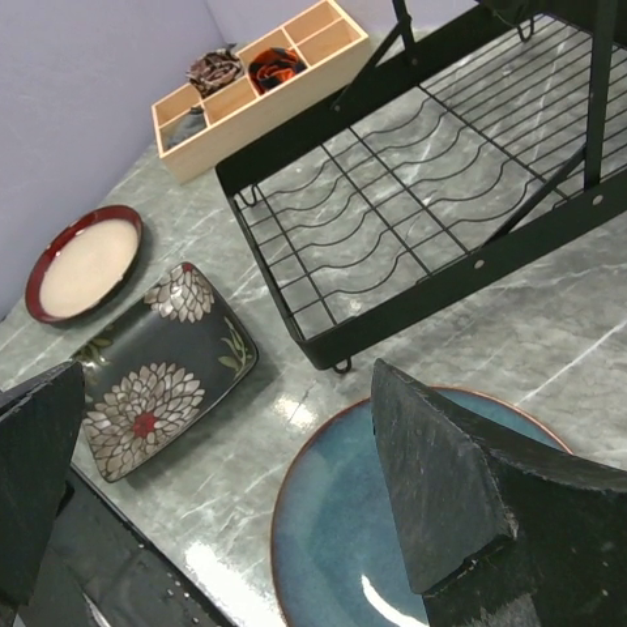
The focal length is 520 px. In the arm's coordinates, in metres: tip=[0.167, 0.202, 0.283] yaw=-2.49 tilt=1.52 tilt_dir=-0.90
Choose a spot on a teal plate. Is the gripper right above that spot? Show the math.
Teal plate: at (344, 523)
Where the gripper would land: (426, 557)
Offset right in the picture ≈ -0.052 m
Offset up in the picture ≈ 0.026 m
Picture right, in the arm's axes = (cos(yaw), sin(yaw)) = (cos(-2.49), sin(-2.49)) = (-0.795, -0.606)
Picture up, in the arm's axes = (-sin(yaw), cos(yaw)) = (0.606, -0.795)
Move = offset right × picture right + offset up × picture up = -0.052 × (-0.795, -0.606) + 0.026 × (0.606, -0.795) = (0.057, 0.011) m
Goal = tip + move = (0.167, 0.202) + (0.057, 0.011) = (0.224, 0.213) m
Length of the move = √(0.057² + 0.011²) = 0.058 m
Lined up (within 0.02 m)? 0.058 ≥ 0.02, so no
